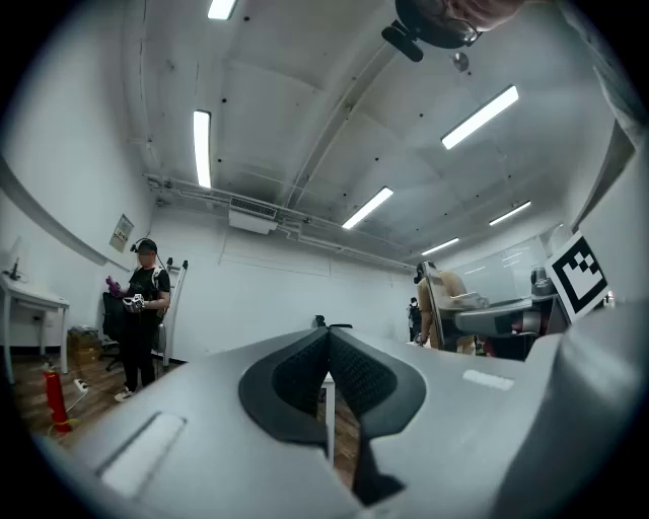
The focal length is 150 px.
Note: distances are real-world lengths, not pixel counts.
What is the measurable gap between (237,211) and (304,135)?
4.070 meters

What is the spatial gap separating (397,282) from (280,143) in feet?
38.485

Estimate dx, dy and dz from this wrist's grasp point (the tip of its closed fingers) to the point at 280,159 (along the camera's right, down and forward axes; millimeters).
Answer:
(-1848, -3818, 4963)

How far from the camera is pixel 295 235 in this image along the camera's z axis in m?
7.814

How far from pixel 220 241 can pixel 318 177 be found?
5.609 metres

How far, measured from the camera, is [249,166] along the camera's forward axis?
5192 millimetres

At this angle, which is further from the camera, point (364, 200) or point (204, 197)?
point (364, 200)

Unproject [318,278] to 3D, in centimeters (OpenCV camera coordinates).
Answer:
(-56.1, 110.7, 852.0)

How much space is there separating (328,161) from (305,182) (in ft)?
4.568

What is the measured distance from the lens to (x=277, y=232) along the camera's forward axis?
8252 mm

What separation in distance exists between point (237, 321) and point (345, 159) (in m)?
8.188

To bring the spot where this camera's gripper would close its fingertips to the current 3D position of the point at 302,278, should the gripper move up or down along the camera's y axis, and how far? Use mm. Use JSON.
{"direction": "down", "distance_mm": 1002}

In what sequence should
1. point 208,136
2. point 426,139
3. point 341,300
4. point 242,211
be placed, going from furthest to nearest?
point 341,300, point 242,211, point 426,139, point 208,136

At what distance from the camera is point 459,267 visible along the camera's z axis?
385.25 inches

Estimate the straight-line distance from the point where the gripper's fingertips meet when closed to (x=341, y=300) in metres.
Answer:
8.930

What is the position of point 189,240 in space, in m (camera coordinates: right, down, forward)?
(-6.651, -0.854, 5.776)

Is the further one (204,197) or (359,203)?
(359,203)

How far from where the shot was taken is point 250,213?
19.933ft

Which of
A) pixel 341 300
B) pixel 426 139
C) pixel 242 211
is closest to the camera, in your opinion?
pixel 426 139

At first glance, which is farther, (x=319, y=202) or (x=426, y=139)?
(x=319, y=202)

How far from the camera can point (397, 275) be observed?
39.166ft

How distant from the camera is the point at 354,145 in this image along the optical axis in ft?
16.042

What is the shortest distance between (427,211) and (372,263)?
16.746 feet

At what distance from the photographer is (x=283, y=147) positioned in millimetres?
4627

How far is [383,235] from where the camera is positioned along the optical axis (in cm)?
1057.9

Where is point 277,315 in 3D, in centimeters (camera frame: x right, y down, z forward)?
(-243.9, 271.2, 678.7)

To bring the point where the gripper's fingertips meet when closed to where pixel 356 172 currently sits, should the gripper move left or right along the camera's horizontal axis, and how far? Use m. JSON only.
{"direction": "right", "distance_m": 1.182}
